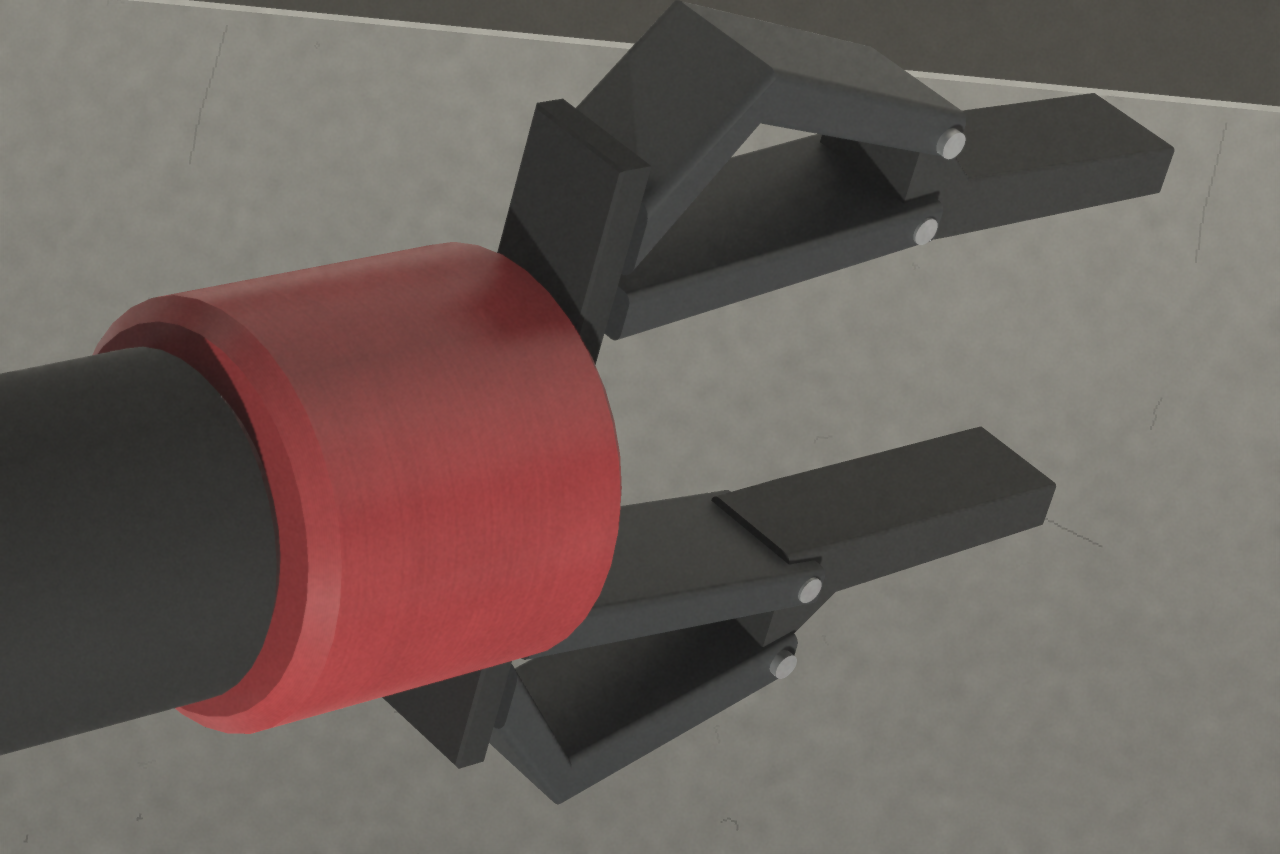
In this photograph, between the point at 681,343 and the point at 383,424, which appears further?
the point at 681,343

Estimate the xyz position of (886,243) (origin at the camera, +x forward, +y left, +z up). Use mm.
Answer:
(630, -37, 28)

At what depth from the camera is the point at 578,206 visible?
0.591m

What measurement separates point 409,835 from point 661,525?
0.279 meters

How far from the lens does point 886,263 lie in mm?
952

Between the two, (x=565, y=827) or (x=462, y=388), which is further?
(x=565, y=827)

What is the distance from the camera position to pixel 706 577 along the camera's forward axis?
652 millimetres

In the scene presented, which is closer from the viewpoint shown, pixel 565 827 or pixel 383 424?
pixel 383 424

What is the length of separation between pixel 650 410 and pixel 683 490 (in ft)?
0.065

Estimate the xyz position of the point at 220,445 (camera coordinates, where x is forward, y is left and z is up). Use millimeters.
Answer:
(555, 56, -2)

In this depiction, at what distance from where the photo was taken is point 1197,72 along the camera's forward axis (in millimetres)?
1278

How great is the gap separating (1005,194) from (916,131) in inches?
1.30

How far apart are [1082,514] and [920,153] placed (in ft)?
1.060

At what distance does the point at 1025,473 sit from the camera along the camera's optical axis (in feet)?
2.317

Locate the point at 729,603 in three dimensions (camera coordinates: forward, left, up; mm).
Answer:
(654, -14, -28)

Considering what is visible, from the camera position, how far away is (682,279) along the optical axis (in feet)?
1.977

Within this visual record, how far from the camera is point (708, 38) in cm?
59.9

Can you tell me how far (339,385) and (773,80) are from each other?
3.10 inches

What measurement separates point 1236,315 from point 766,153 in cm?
33.3

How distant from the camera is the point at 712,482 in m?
0.942

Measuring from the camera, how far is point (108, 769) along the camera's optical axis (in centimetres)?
92.9
